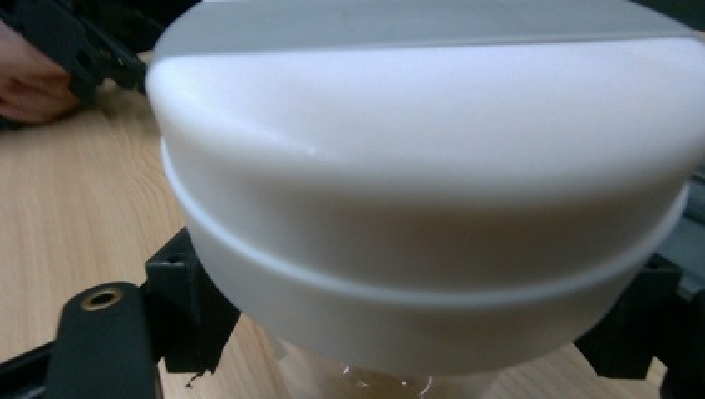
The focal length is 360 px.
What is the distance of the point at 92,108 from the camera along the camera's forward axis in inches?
11.20

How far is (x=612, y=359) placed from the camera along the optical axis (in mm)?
72

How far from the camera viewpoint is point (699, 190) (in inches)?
5.89

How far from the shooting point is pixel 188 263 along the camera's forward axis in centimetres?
6.8

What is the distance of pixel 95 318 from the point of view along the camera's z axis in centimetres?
5.9

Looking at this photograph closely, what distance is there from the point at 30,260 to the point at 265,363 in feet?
0.45

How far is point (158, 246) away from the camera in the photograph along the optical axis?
0.18m

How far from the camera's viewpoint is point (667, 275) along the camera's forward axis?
67 mm

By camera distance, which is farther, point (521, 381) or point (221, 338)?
point (521, 381)

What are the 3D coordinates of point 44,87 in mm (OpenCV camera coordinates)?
(-208, -76, 243)

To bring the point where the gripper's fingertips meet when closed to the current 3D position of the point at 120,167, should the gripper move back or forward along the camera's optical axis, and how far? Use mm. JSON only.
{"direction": "forward", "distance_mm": 116}

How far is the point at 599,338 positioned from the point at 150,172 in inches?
9.20

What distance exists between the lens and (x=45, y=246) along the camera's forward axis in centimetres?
18.2

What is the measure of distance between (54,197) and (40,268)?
57mm

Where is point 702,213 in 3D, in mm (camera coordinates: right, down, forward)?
(141, 6, 144)

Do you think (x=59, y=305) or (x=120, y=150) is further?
(x=120, y=150)

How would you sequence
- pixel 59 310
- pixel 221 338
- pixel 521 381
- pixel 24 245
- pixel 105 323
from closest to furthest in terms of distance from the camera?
1. pixel 105 323
2. pixel 221 338
3. pixel 521 381
4. pixel 59 310
5. pixel 24 245

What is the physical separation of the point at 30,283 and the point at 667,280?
0.761 feet

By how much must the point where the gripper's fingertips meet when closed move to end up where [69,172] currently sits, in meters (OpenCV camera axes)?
(-0.188, -0.024, 0.115)

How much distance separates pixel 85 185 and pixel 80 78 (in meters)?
0.08

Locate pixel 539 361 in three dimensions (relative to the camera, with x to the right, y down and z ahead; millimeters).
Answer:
(68, 59, 130)

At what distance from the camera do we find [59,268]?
172 mm

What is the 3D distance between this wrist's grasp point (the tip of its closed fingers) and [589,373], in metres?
0.09

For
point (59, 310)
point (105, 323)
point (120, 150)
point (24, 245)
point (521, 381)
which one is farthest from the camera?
point (120, 150)

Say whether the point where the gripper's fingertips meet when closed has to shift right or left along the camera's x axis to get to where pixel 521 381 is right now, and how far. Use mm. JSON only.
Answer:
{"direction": "right", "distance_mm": 50}

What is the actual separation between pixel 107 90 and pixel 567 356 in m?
0.37

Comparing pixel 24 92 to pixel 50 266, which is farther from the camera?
pixel 24 92
